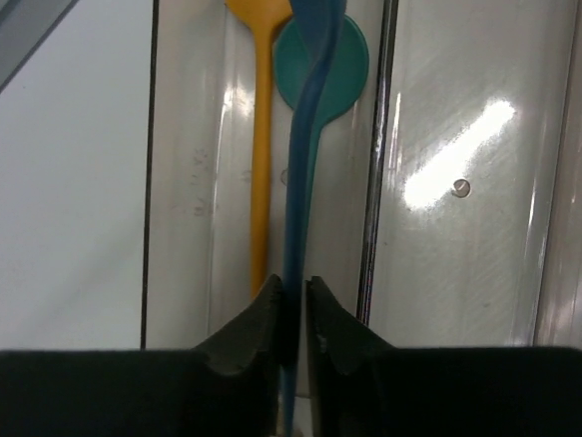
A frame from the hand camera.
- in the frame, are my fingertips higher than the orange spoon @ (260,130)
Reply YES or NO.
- NO
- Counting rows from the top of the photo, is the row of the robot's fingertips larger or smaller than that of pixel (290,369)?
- smaller
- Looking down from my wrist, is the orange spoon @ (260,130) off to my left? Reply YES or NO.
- YES
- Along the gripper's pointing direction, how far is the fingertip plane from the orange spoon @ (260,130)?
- 0.069 metres
